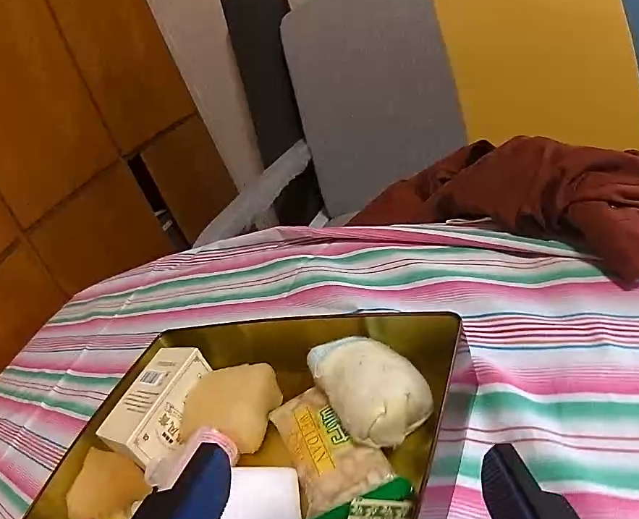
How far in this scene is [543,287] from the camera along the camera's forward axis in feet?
1.041

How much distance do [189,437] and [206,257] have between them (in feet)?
1.258

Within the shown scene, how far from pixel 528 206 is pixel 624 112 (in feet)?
1.907

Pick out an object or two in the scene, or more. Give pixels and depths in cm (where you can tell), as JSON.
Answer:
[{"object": "maroon garment", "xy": [618, 192], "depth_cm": 29.2}, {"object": "tin", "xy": [437, 402]}]

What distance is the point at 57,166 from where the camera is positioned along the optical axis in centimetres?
98.4

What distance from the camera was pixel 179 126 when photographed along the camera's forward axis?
4.521 feet

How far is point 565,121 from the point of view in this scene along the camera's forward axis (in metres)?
0.756

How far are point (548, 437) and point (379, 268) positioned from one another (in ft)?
0.810

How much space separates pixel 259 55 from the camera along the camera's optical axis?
3.618 ft

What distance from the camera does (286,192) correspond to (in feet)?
3.910

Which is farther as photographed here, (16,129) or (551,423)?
(16,129)

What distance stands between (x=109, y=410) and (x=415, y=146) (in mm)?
808

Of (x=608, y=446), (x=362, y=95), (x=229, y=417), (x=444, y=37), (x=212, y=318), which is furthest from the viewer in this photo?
(x=362, y=95)

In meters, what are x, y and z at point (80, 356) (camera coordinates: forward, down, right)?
(0.568, 0.127, -0.349)

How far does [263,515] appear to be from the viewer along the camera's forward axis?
0.205 meters

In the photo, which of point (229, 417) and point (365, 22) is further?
point (365, 22)

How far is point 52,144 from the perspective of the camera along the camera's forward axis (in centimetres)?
97.2

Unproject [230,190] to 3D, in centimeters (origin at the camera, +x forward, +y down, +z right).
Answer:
(157.0, -25.2, -32.0)
